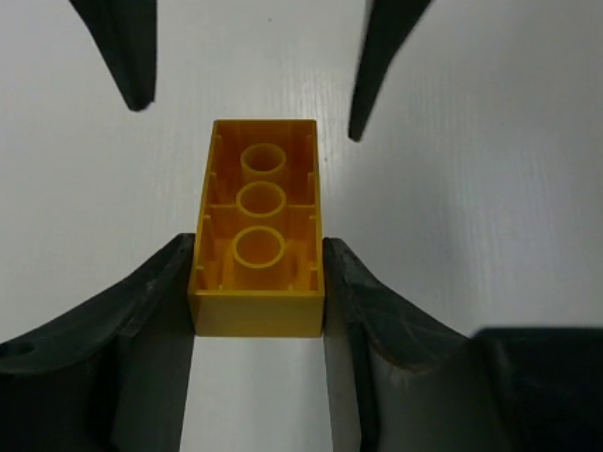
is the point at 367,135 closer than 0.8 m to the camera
yes
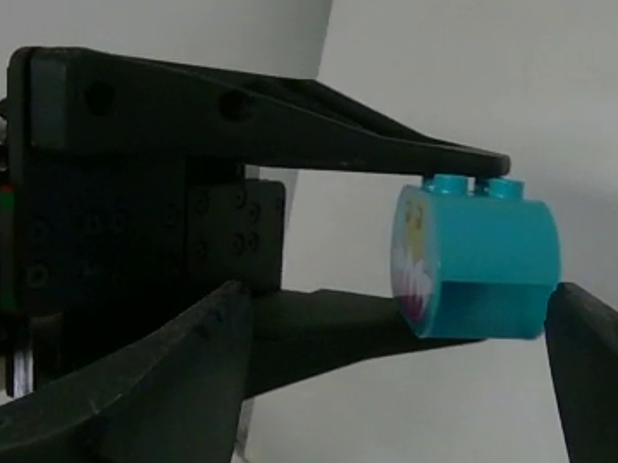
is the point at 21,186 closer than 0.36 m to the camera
yes
